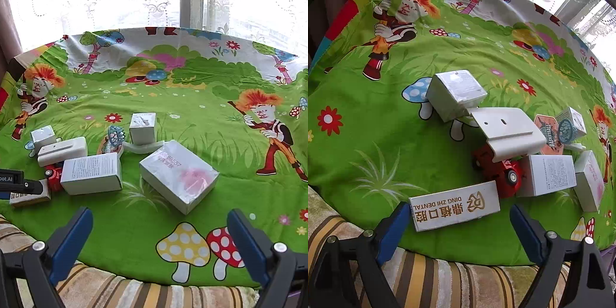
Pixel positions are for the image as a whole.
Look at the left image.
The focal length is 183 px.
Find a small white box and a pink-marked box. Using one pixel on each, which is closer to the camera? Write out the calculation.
Small white box: at (143, 127), depth ≈ 27.9 cm
Pink-marked box: at (181, 175), depth ≈ 22.6 cm
Compare the depths: 22.6 < 27.9
Closer to the camera: pink-marked box
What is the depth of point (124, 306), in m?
0.115
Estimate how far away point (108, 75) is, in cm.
48.3
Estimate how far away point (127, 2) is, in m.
0.439
